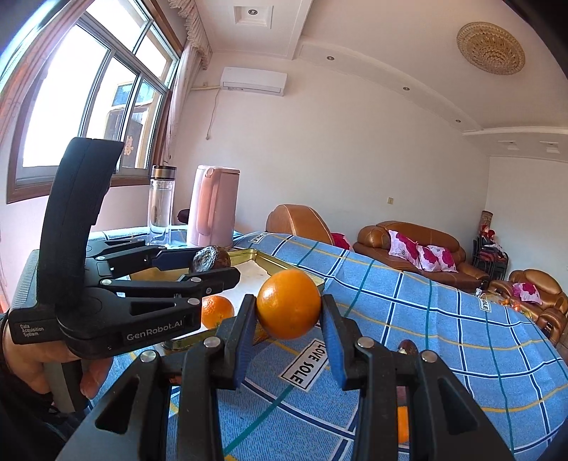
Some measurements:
[request] camera-to-point at (206, 67) minus camera-to-point at (305, 268)? (in m) Answer in JSON.
[reply] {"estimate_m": 1.52}
[request] What distance is the point at (330, 126) from the camera at? (in m) Answer in JSON.
[reply] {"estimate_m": 2.44}
[request] How far away from the viewer does the point at (468, 188) sit? (in m) Answer in JSON.
[reply] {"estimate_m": 2.84}
[request] Measure the straight-line distance from the point at (206, 67) to the point at (305, 268). (in m) Answer in JSON.
[reply] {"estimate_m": 3.02}
[request] I'd like the distance from the camera to the point at (431, 123). (in m) Answer in JSON.
[reply] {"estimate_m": 2.52}
[request] how far apart the point at (330, 126) and the point at (212, 170)
(in m) Answer in JSON.
[reply] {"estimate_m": 2.48}
[request] What depth would a depth sensor at the camera report for the point at (238, 66)? (in m) Answer in JSON.
[reply] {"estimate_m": 2.07}
